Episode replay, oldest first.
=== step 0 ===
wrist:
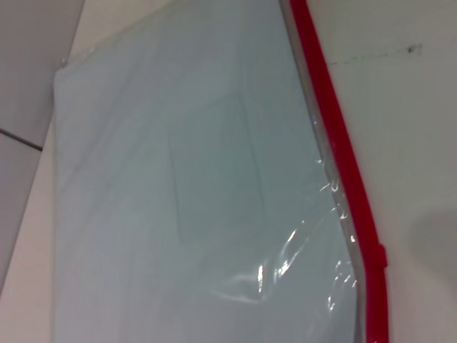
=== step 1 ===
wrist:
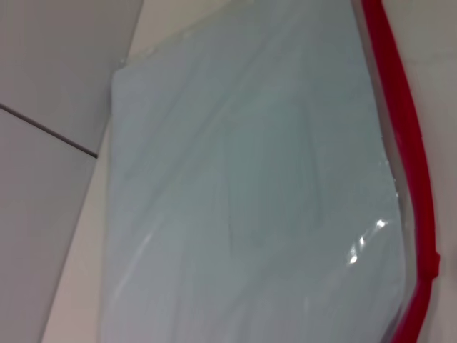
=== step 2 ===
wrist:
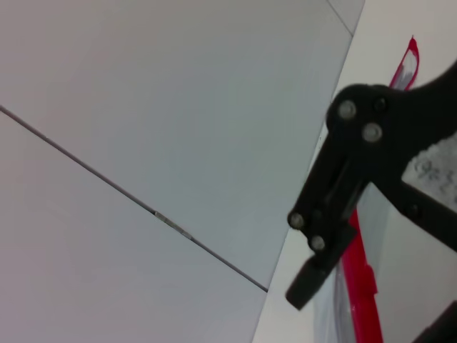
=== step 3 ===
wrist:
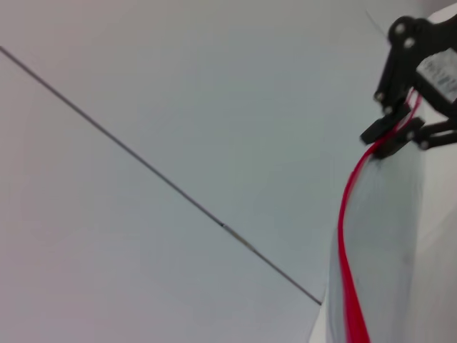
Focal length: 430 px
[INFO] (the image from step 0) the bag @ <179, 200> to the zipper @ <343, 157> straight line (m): 0.115
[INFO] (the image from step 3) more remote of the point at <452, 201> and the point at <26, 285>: point at <452, 201>
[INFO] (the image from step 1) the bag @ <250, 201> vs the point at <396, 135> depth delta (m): 0.039
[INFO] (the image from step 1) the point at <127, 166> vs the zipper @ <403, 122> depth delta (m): 0.124
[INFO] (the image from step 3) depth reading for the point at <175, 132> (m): 0.415
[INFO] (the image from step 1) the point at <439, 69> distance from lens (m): 0.246
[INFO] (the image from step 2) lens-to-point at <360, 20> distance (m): 0.684
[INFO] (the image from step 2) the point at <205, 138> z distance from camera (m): 0.443
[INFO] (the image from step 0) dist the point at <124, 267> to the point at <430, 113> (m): 0.220
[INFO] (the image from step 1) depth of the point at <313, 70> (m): 0.294
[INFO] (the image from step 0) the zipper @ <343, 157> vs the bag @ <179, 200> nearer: zipper
